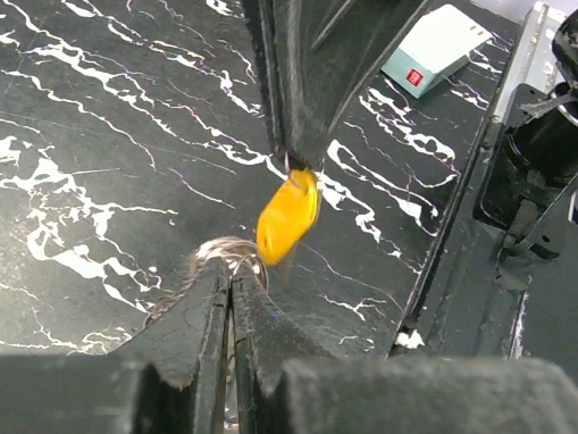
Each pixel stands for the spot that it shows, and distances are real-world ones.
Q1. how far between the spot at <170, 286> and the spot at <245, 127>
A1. 145 mm

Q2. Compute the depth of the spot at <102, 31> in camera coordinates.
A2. 386 mm

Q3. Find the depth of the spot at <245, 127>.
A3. 373 mm

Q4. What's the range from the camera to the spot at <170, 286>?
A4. 283 mm

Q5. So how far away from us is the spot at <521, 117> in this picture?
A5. 477 mm

